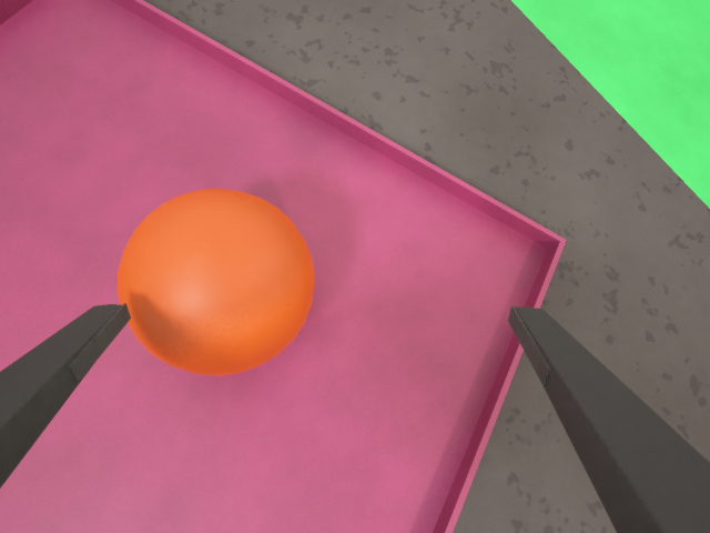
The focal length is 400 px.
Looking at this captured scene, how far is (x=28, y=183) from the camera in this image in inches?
7.17

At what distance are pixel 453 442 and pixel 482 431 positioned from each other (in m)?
0.014

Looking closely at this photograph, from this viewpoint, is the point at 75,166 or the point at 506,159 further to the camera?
the point at 506,159

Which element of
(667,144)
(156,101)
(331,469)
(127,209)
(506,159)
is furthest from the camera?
(667,144)

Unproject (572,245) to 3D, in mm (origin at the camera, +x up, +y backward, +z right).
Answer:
(11, -216, 118)

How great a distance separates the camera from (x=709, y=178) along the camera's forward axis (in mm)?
245

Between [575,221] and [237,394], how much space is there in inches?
7.69

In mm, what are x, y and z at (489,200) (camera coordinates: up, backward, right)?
(33, -202, 68)

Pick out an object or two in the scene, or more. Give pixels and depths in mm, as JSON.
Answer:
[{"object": "tray", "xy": [367, 342], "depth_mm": 180}, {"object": "ball", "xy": [216, 281], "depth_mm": 114}]

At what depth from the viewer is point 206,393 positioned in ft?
0.540

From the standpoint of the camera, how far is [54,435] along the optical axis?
152mm

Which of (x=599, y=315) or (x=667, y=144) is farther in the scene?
(x=667, y=144)

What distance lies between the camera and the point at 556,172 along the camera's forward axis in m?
0.230

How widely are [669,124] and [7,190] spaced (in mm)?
370

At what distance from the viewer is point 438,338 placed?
0.186m

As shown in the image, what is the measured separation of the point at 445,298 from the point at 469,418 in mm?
54

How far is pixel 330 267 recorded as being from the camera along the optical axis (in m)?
0.189

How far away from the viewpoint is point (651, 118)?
10.04 inches
